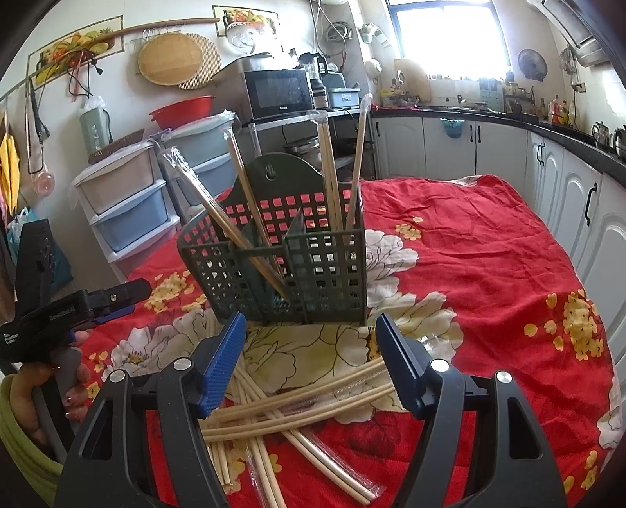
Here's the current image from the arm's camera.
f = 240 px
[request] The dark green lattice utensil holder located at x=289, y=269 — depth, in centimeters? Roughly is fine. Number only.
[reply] 21
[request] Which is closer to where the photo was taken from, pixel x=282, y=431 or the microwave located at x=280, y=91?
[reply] pixel x=282, y=431
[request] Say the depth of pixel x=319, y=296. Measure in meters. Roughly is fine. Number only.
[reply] 0.22
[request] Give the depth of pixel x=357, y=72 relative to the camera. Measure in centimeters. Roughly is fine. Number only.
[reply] 167
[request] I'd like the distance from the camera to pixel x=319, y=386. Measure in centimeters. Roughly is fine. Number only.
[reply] 17
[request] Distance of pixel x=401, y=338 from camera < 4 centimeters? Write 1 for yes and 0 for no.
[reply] 0
